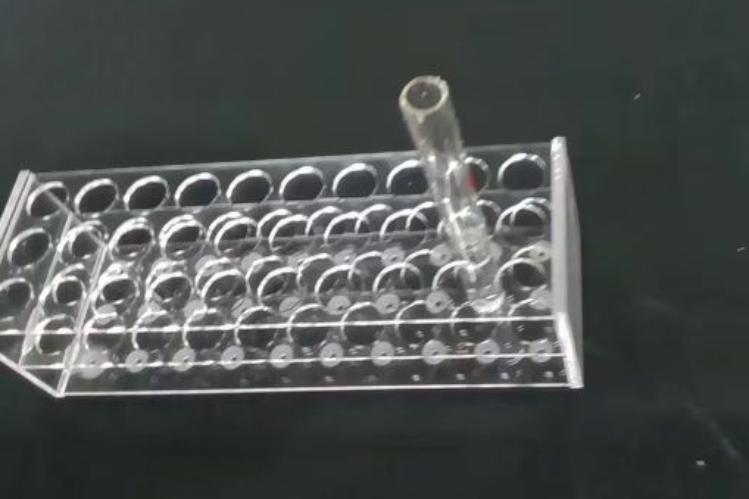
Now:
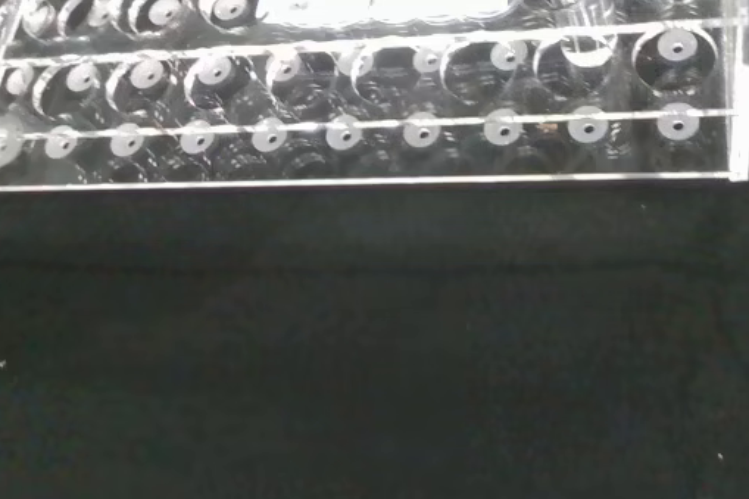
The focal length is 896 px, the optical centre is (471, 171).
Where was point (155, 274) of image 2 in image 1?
[208, 454]
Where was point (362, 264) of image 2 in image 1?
[346, 445]
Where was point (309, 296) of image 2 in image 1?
[312, 467]
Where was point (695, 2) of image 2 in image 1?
[543, 290]
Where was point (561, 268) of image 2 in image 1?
[471, 446]
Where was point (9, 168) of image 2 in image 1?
[99, 379]
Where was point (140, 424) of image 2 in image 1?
out of view
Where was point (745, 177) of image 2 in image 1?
[579, 386]
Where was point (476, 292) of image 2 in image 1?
[419, 462]
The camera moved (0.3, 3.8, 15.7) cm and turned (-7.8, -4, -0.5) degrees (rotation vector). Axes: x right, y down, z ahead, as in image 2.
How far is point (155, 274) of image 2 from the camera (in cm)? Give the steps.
In image 1: (208, 454)
Lens distortion: small
With the camera's turn undone = (208, 454) rotated by (7.8, 4, 0.5) degrees = (280, 319)
Disparity in x = 280 - 155 = 125 px
Pixels from centre = 280 - 471 = -191 px
Depth = (focal length * move right - pixels from centre * move ahead) / disparity = (896 * 0.3 - (-191) * 15.7) / 125 = (268.8 - (-2998.7)) / 125 = 3267.5 / 125 = 26.1 cm
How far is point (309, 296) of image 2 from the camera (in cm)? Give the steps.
In image 1: (312, 467)
Lens distortion: small
With the camera's turn undone = (312, 467) rotated by (7.8, 4, 0.5) degrees = (378, 334)
Disparity in x = 378 - 309 = 69 px
Pixels from centre = 378 - 471 = -93 px
Depth = (focal length * move right - pixels from centre * move ahead) / disparity = (896 * 0.3 - (-93) * 15.7) / 69 = (268.8 - (-1460.1)) / 69 = 1728.9 / 69 = 25.1 cm
